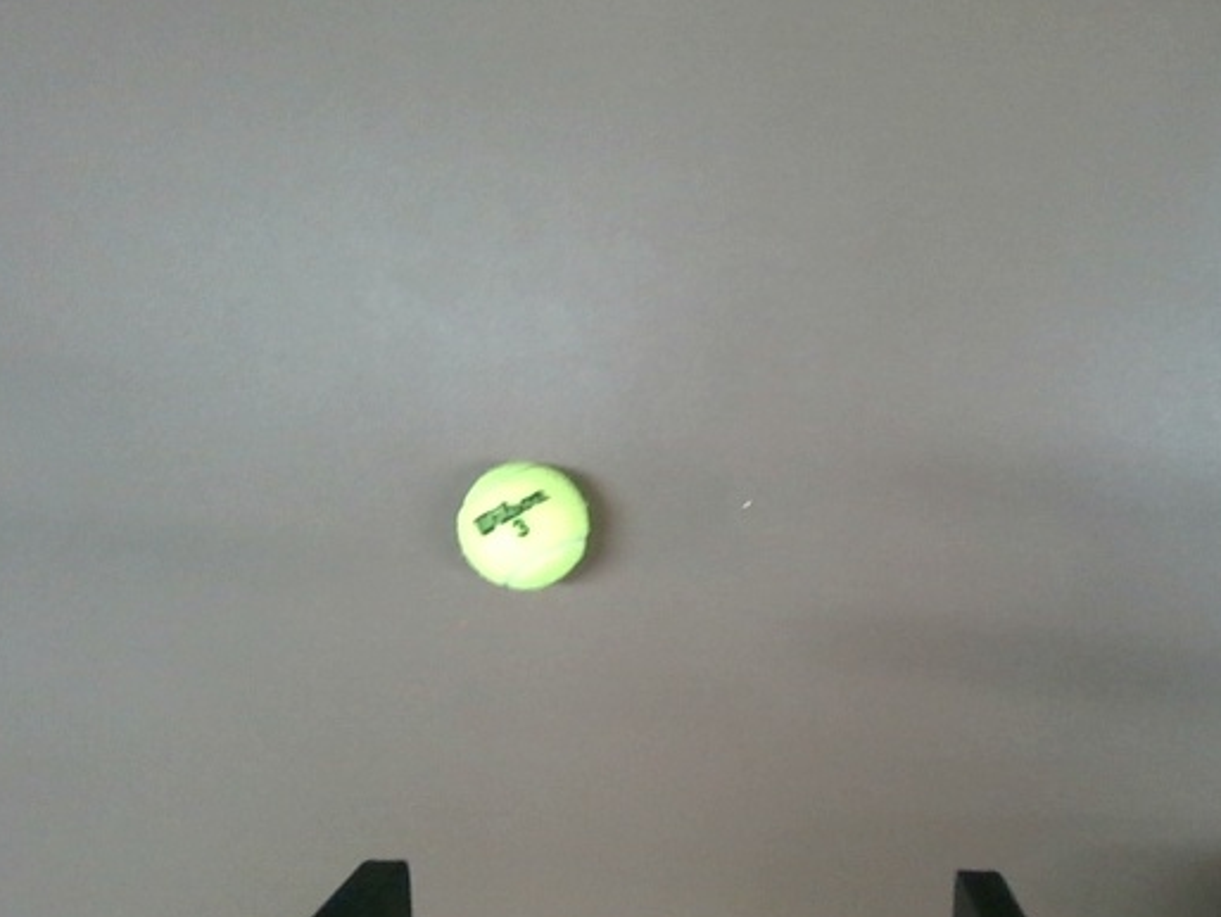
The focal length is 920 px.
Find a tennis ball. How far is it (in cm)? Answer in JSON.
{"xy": [521, 521], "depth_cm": 47.4}
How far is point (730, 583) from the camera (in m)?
0.542
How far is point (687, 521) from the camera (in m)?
0.536
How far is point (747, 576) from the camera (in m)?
0.541
